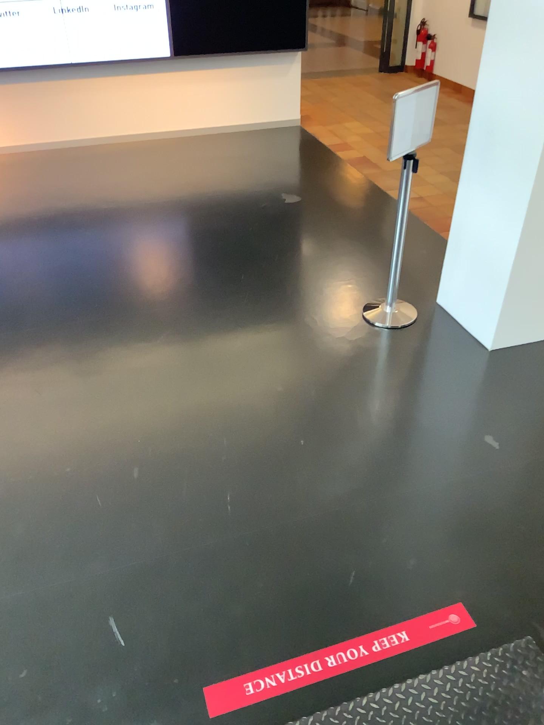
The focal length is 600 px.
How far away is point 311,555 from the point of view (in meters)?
2.44

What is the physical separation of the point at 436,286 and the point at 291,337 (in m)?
1.18

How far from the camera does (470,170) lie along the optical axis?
3418 mm

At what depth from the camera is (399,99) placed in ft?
11.0

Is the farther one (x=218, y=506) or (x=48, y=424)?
(x=48, y=424)

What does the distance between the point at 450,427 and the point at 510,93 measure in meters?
1.69

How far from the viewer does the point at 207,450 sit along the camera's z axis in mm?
2939

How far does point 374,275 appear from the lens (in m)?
4.39

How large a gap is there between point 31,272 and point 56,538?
2559mm

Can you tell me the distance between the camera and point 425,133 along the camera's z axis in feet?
10.8

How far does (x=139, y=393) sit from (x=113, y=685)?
1563 millimetres

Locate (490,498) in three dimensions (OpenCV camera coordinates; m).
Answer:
(0.97, 0.64, 2.67)

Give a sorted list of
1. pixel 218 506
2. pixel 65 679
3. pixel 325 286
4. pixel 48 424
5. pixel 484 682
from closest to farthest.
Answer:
pixel 484 682 → pixel 65 679 → pixel 218 506 → pixel 48 424 → pixel 325 286

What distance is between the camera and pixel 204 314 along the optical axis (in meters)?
3.96

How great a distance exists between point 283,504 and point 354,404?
30.5 inches

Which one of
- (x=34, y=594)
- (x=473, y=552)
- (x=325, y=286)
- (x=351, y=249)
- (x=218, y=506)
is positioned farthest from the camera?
(x=351, y=249)

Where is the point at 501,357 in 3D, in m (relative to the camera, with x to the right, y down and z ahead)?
(1.36, 0.01, 3.55)

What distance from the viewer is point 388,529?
8.36 feet

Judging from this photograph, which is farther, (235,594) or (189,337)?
(189,337)

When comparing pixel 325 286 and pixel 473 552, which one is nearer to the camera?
pixel 473 552

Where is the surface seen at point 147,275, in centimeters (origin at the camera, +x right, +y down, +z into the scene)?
(-91, -59, 444)

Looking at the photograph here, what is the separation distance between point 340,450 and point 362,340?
973 mm

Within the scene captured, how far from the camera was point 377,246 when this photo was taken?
4.79 meters
